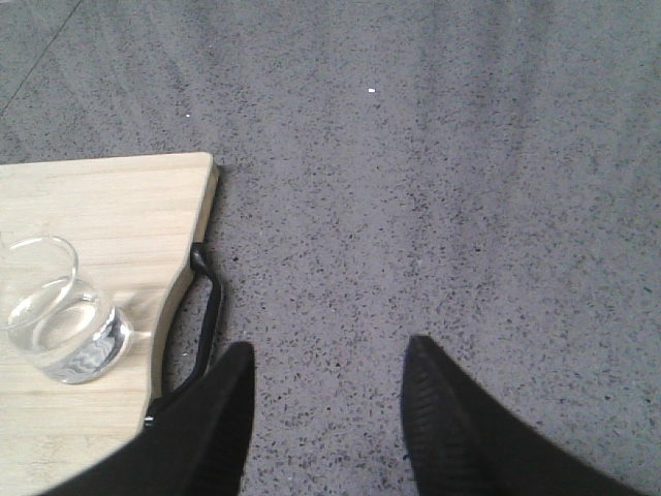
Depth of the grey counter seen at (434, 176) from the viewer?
34.3 centimetres
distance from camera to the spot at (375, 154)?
36.4 centimetres
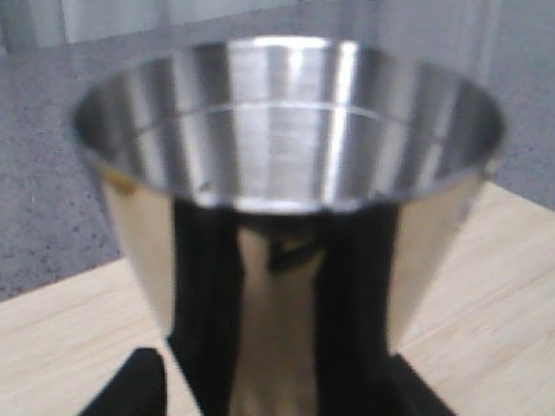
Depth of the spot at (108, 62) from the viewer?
50.1 centimetres
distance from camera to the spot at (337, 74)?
8.9 centimetres
